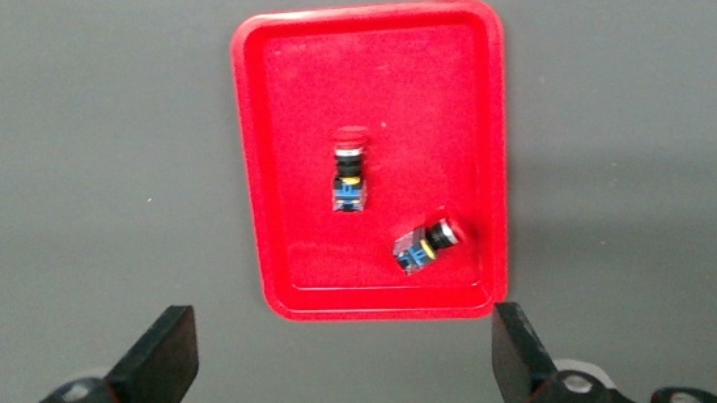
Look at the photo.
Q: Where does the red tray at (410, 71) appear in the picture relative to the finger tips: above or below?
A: The red tray at (410, 71) appears above the finger tips in the picture.
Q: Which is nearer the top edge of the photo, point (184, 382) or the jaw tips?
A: The jaw tips are closer to the top edge than point (184, 382).
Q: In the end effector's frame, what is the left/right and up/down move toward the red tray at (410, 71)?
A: 4.2 centimeters to the right and 10.7 centimeters up, roughly.
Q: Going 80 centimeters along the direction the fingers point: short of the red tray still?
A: No
